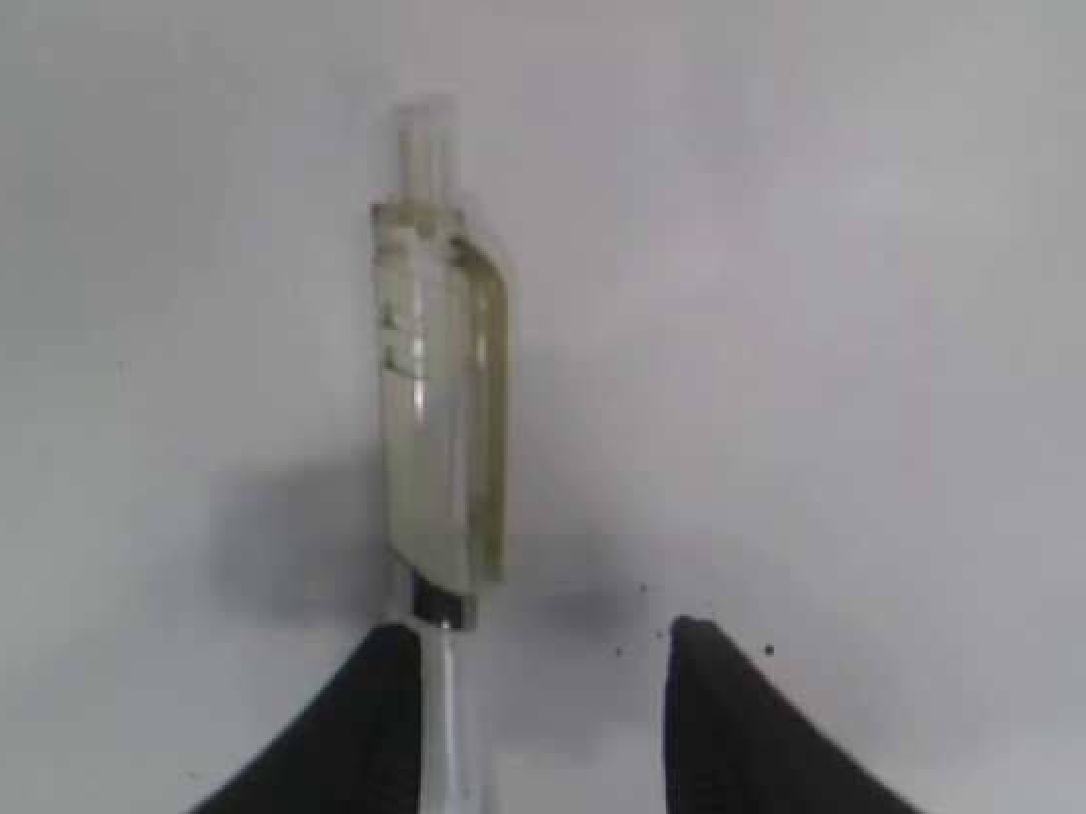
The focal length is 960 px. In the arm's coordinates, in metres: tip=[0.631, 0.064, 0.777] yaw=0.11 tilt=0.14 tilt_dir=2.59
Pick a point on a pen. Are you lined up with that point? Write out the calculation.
Pen: pixel (444, 491)
Where the gripper would land: (550, 647)
Error right in the picture ≈ -0.012 m
Error up in the picture ≈ 0.025 m
Picture right, in the arm's axes = (cos(yaw), sin(yaw)) = (cos(0.11), sin(0.11)) = (0.994, 0.110)
Picture up, in the arm's axes = (-sin(yaw), cos(yaw)) = (-0.110, 0.994)
Move = error right × picture right + error up × picture up = -0.012 × (0.994, 0.110) + 0.025 × (-0.110, 0.994) = (-0.015, 0.024) m
New position = tip + move = (0.631, 0.064) + (-0.015, 0.024) = (0.616, 0.088) m
Distance to move = √((-0.015)² + 0.024²) = 0.028 m
Lined up (within 0.02 m)? 0.028 ≥ 0.02, so no
